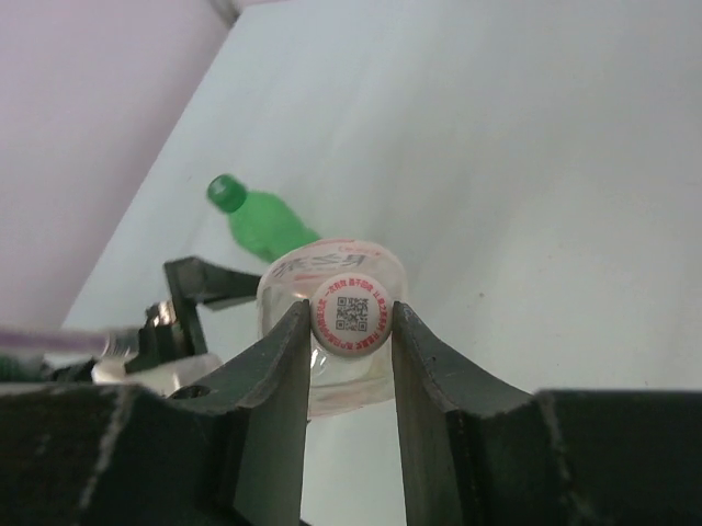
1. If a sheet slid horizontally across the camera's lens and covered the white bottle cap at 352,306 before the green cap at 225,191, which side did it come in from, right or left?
right
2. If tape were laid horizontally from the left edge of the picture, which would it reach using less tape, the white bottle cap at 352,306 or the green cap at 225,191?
the green cap
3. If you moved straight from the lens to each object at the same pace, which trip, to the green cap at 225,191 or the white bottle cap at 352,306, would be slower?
the green cap
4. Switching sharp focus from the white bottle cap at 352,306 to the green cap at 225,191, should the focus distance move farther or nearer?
farther
